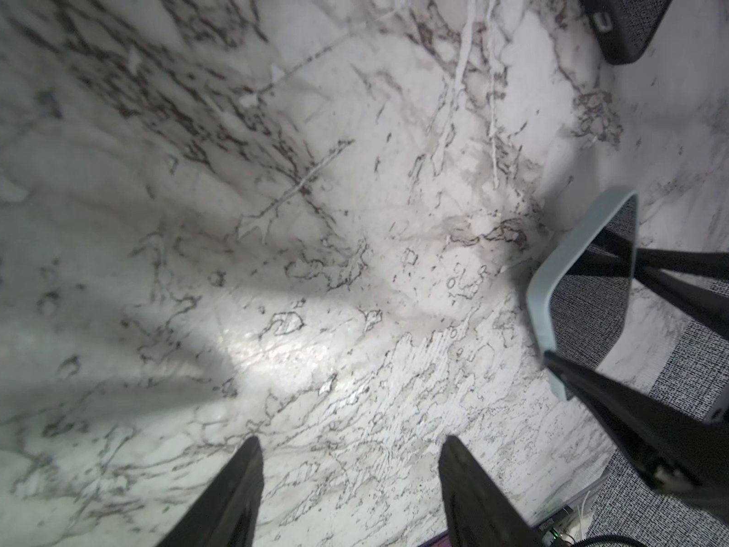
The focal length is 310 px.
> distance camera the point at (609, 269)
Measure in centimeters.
19.2
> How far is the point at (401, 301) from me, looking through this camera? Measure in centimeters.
13.6
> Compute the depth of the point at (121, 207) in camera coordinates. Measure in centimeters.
7.1
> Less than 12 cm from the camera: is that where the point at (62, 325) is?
yes
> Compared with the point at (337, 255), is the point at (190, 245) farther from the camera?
no
